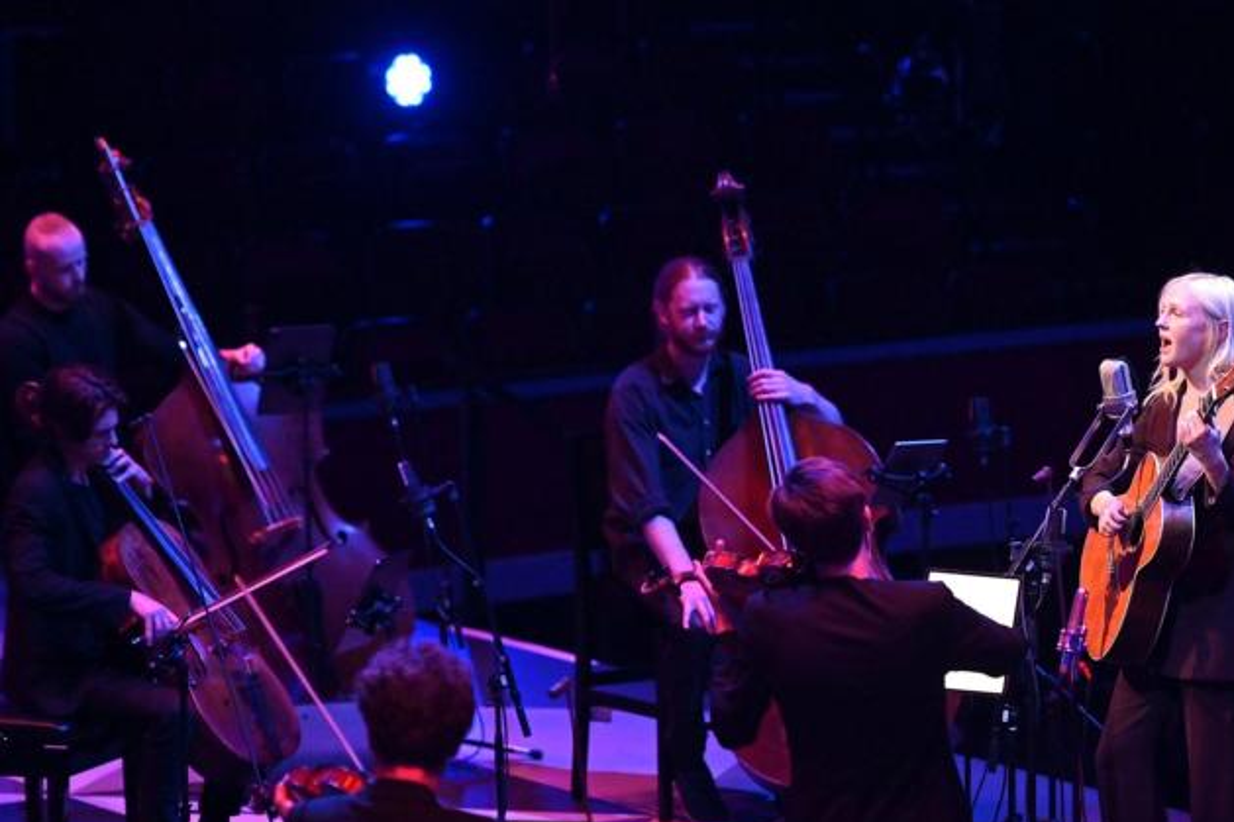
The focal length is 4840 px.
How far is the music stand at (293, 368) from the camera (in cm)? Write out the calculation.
Edge pixels: (295, 324), (295, 411)
True size ≈ 26.3 cm
Size in pixels = 411 - 324 = 87 px
Distance from the camera = focal length · true size / size in pixels = 4840 · 26.3 / 87 = 1463.1 cm
